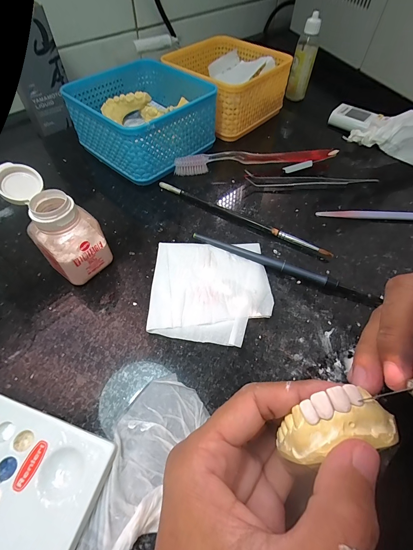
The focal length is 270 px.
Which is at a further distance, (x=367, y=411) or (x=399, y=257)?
(x=399, y=257)

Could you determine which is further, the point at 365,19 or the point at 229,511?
the point at 365,19

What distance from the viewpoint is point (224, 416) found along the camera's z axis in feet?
0.41

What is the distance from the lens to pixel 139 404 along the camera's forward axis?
0.578 ft

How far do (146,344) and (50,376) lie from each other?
66 millimetres

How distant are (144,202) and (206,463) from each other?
0.24 meters

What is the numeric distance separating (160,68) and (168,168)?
140 mm

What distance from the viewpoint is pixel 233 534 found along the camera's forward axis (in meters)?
0.10

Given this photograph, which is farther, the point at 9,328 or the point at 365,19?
the point at 365,19

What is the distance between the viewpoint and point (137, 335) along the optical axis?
202mm

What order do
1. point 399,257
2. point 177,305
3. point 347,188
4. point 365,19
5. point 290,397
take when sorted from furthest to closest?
point 365,19, point 347,188, point 399,257, point 177,305, point 290,397

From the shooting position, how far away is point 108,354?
0.19 meters

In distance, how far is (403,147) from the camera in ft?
1.12

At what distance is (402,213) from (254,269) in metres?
0.17

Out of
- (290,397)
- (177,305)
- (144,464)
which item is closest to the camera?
(290,397)

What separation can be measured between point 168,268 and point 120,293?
4.3cm

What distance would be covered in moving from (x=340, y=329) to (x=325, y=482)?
0.430 feet

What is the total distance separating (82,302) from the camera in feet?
0.71

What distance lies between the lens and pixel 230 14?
0.56m

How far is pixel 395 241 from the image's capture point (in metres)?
0.26

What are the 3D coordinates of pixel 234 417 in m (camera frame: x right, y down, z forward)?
(0.013, 0.066, 0.125)

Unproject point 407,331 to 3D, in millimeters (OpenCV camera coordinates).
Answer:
(93, 26, 126)

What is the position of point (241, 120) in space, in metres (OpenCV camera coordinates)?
(0.043, -0.190, 0.335)
